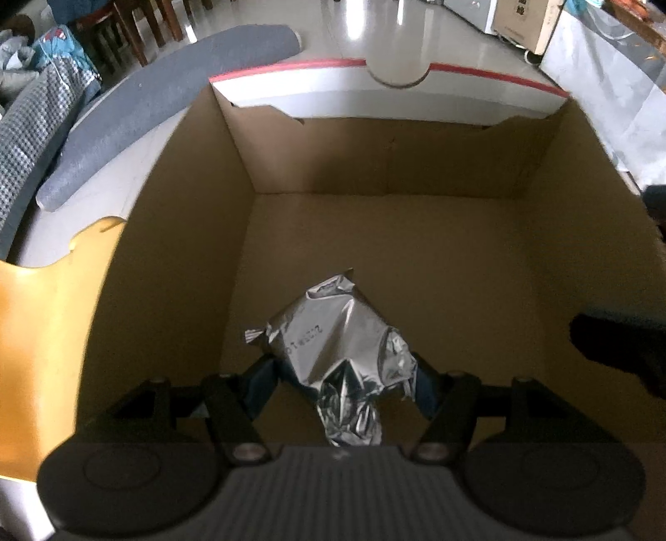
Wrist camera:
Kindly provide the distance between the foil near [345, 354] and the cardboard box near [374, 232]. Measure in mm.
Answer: The distance is about 113mm.
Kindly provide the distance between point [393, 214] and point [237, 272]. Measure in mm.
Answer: The distance is about 124mm.
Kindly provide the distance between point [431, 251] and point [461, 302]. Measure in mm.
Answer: The distance is about 42mm.
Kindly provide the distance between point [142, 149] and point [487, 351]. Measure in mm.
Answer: The distance is about 942mm.
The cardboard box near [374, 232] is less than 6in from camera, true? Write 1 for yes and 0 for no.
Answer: 0
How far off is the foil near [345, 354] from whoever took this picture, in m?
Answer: I'd say 0.137m.
